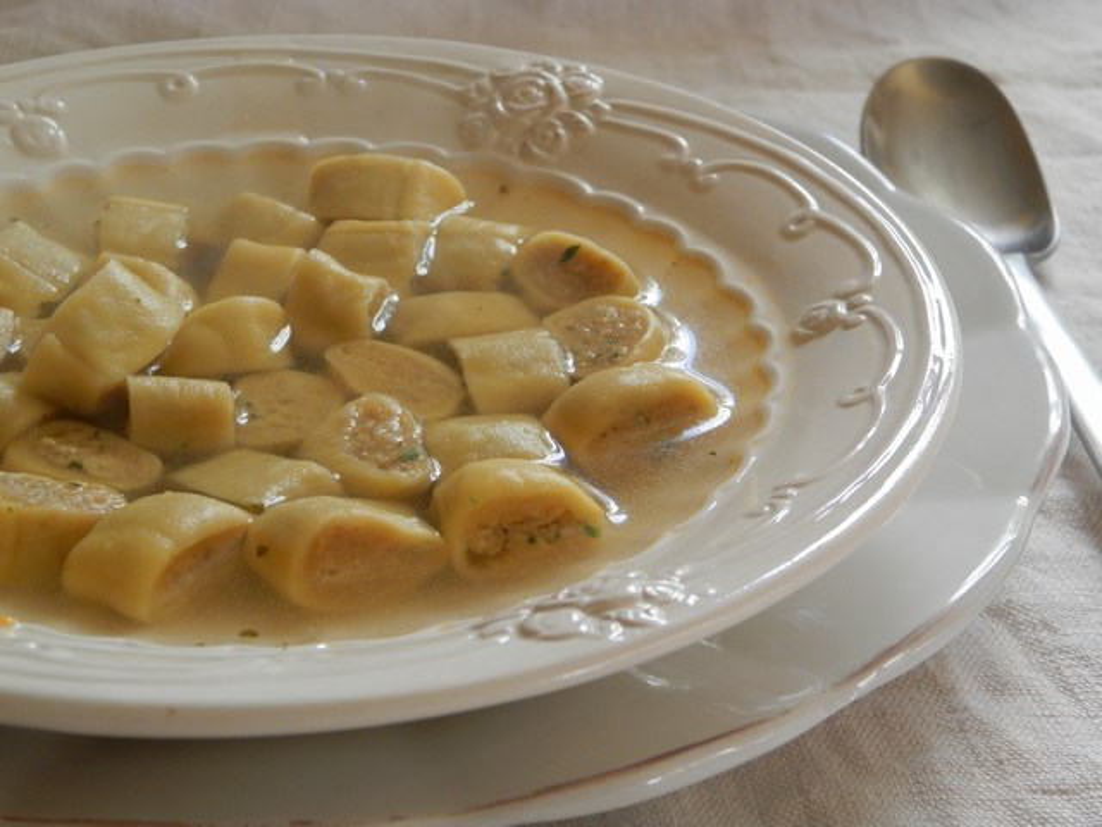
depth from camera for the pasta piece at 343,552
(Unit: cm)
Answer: About 29.0 centimetres.
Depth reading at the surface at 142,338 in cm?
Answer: About 32.1 centimetres.
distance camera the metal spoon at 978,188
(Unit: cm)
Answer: About 42.7 centimetres.
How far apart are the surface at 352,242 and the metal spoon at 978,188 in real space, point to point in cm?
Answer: About 14.5 centimetres.
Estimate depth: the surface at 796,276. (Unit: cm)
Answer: About 34.3 centimetres.
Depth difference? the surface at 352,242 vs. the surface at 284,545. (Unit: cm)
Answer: About 6.0 centimetres.
